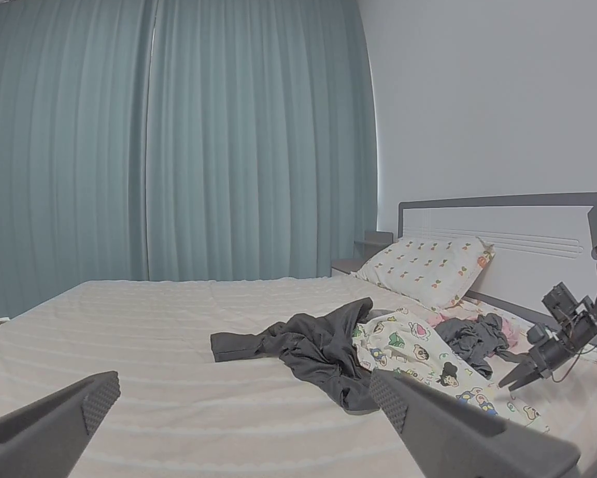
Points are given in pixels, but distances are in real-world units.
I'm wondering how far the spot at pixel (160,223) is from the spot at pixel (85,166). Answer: approx 0.68 m
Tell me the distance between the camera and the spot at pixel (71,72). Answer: It's about 1.31 m away.
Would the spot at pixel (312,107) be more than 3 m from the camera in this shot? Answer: no
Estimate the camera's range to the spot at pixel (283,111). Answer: Roughly 1.80 m from the viewpoint.
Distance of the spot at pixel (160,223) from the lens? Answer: 1.60 m from the camera.
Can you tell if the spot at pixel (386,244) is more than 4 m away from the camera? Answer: no
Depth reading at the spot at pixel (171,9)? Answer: I'd say 1.49 m.
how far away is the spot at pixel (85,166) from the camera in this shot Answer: Roughly 1.42 m from the viewpoint.
